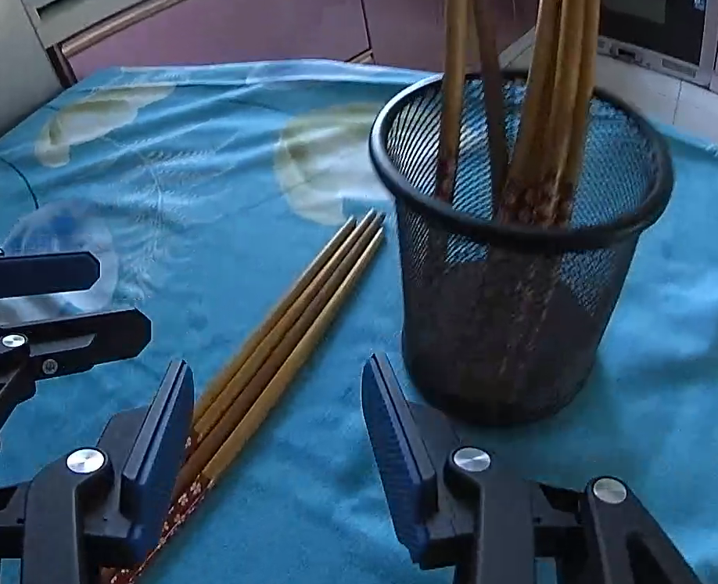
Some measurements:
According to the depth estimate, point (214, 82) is forty centimetres from the camera.
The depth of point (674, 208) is twenty-three centimetres.
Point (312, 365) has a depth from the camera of twenty centimetres.
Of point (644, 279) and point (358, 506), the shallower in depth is point (358, 506).
